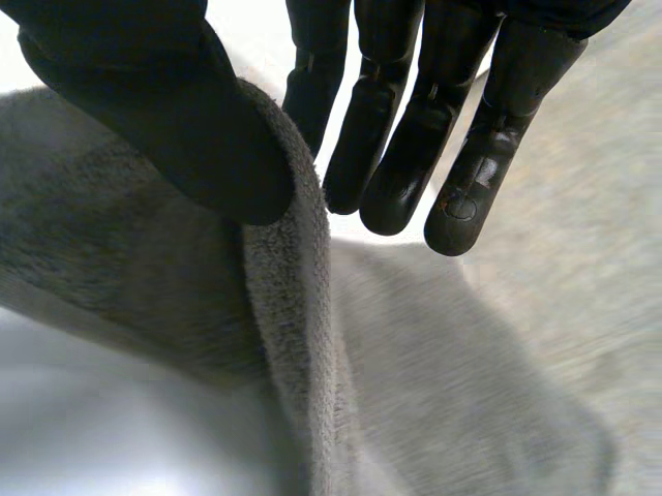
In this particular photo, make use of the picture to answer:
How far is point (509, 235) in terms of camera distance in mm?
706

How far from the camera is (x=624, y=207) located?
60.8 centimetres

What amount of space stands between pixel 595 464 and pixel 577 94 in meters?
0.589

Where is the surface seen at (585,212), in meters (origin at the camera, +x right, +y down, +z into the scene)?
(0.409, -0.051, 0.639)

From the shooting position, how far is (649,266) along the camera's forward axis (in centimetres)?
56.4

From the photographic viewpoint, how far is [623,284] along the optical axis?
0.577 metres

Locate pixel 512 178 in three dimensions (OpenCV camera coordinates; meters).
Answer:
(0.337, -0.121, 0.739)

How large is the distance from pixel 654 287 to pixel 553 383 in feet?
0.622

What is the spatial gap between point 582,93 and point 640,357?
44.7cm

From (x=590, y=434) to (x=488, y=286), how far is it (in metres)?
0.253

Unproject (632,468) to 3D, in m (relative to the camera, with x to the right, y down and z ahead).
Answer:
(0.382, 0.281, 0.506)

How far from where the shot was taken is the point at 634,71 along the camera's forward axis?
2.170ft

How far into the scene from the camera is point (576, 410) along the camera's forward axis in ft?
1.845

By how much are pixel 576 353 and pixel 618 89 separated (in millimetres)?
442

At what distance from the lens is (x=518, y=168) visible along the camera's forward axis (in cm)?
73.6

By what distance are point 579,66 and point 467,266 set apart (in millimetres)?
414

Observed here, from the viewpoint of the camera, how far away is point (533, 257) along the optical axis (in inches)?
26.30

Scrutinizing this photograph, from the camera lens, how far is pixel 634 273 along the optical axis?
1.876ft
